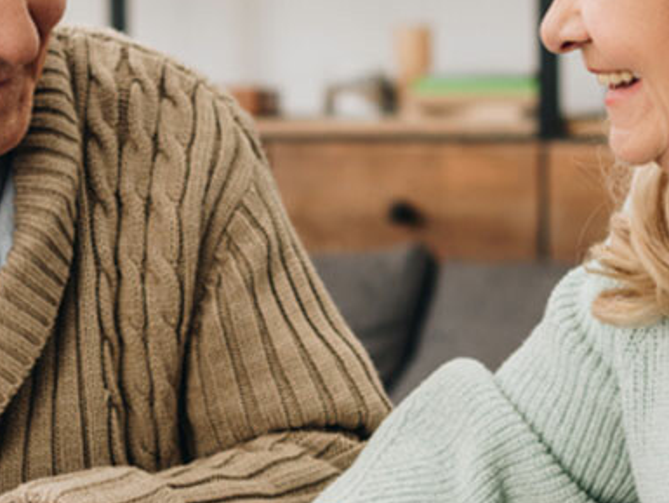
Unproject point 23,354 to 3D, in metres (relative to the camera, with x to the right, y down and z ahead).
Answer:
(-0.23, 0.08, 1.51)

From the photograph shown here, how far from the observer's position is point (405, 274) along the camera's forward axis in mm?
3240

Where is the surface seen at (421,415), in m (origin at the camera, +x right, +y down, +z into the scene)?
(0.06, 0.12, 1.48)

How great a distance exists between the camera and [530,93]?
3.61m

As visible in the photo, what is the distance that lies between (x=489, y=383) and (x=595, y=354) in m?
0.08

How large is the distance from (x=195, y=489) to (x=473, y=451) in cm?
20

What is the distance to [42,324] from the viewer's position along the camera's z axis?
152 cm

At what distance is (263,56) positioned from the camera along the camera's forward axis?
13.6 feet

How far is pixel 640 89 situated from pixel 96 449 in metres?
0.53

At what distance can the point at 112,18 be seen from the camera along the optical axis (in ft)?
13.1

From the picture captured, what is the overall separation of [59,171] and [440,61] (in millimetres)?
2545

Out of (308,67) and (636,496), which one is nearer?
(636,496)

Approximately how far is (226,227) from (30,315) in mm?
187

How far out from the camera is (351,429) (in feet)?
5.17

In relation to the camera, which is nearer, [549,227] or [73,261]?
[73,261]

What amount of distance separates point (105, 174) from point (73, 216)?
0.05 metres

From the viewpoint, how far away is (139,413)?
159 cm

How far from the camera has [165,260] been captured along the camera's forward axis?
1583 millimetres

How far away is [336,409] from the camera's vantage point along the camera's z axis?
1560 mm

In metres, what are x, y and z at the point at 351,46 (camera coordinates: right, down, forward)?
(0.04, -0.42, 4.09)

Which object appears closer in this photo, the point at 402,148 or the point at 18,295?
the point at 18,295
